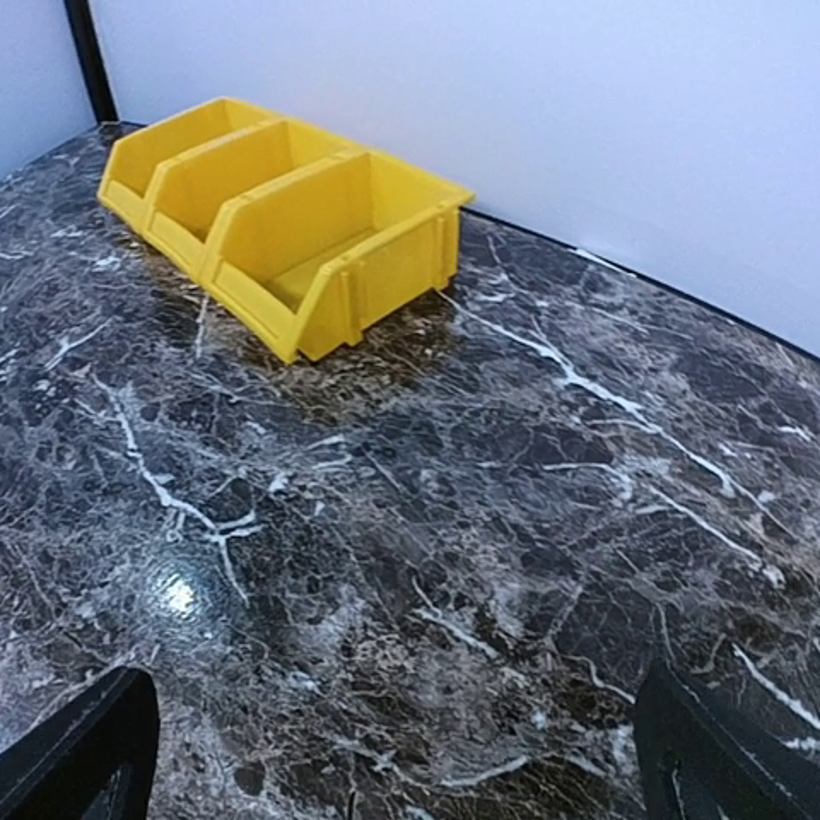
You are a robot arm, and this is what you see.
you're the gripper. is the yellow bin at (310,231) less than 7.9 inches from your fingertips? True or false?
false

